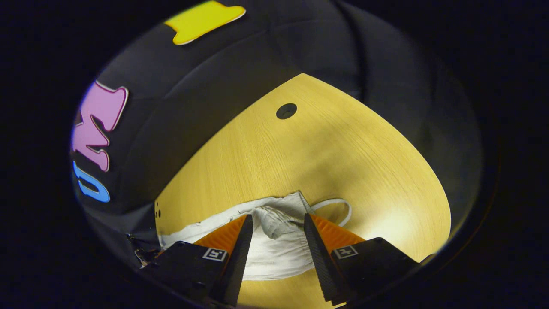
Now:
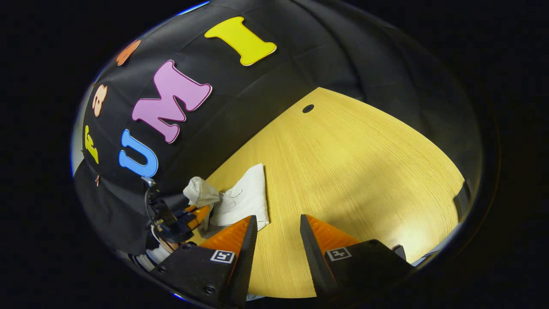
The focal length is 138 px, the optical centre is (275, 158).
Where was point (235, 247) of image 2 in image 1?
on the gripper
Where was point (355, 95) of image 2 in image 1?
[351, 88]
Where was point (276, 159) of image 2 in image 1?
[239, 193]
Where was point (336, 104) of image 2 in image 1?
[333, 103]
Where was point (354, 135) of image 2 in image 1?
[371, 175]
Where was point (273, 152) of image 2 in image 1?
[233, 178]
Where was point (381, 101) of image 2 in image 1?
[382, 100]
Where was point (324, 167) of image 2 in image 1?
hidden
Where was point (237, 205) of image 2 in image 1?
hidden
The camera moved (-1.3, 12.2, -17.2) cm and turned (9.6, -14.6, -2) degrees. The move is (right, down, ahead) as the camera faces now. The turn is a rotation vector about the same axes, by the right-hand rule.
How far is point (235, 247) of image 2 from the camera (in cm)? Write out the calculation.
In image 1: it moves with the camera, so can't triangulate
Estimated depth ≈ 8.1 cm
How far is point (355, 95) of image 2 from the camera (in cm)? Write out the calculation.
In image 1: (351, 88)
Lens distortion: too large to triangulate
Estimated depth ≈ 52.5 cm
